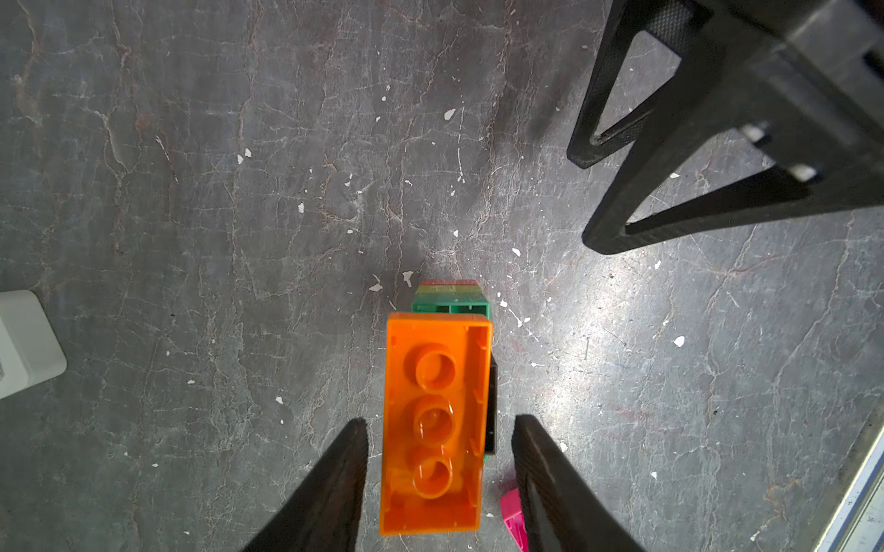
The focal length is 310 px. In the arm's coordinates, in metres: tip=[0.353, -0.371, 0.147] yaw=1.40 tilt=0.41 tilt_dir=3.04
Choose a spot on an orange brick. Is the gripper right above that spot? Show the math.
Orange brick: at (433, 421)
Where the gripper would land: (441, 438)
Gap right in the picture ≈ -0.003 m
Gap up in the picture ≈ 0.009 m
Picture right, in the arm's axes = (cos(yaw), sin(yaw)) = (cos(1.40), sin(1.40)) = (0.170, 0.985)
Picture up, in the arm's axes = (-sin(yaw), cos(yaw)) = (-0.985, 0.170)
Move = gap right × picture right + gap up × picture up = -0.003 × (0.170, 0.985) + 0.009 × (-0.985, 0.170) = (-0.009, -0.001) m
New position = tip + move = (0.353, -0.371) + (-0.009, -0.001) = (0.344, -0.372) m
Length of the move = √((-0.009)² + (-0.001)²) = 0.009 m
Lined up (within 0.02 m)? 0.009 < 0.02, so yes
